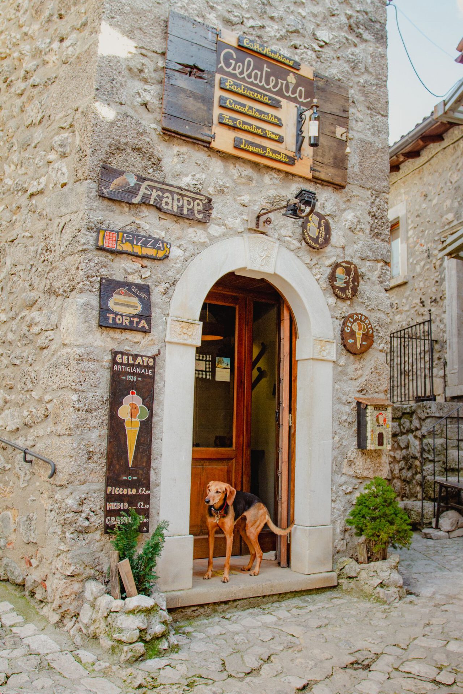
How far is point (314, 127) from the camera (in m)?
4.30
